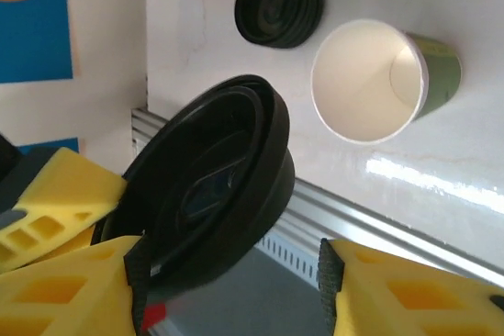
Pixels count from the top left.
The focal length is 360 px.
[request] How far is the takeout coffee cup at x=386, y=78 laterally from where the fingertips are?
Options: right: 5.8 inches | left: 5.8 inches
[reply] right: 5.8 inches
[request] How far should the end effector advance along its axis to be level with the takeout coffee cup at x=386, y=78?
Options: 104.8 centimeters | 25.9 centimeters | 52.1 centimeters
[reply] 25.9 centimeters
